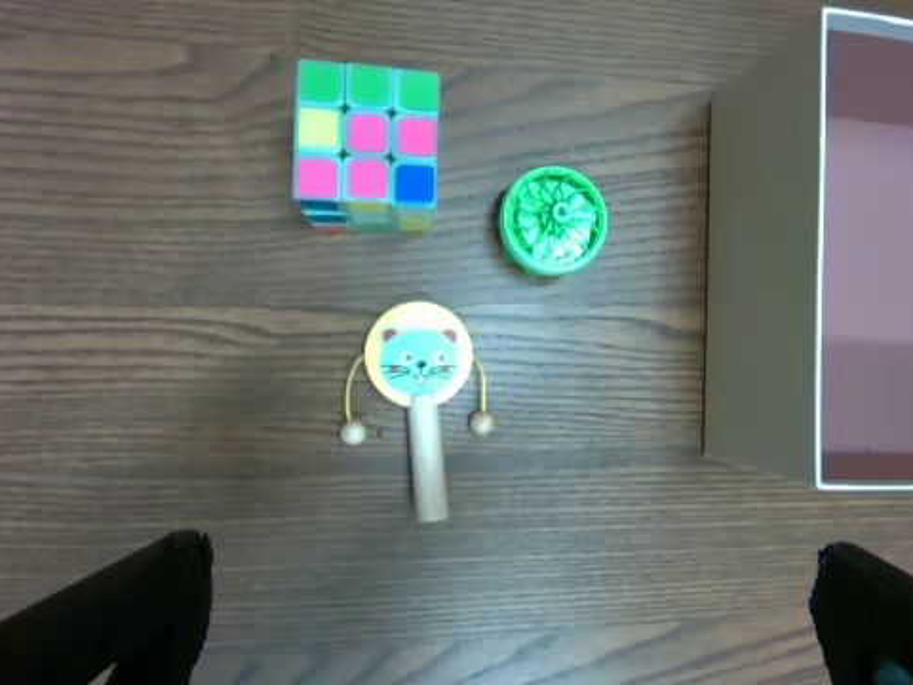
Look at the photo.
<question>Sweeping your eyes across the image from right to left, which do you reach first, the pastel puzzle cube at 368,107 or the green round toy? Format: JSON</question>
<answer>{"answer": "the green round toy"}</answer>
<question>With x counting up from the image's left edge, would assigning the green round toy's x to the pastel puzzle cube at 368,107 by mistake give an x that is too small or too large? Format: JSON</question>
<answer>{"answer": "too large"}</answer>
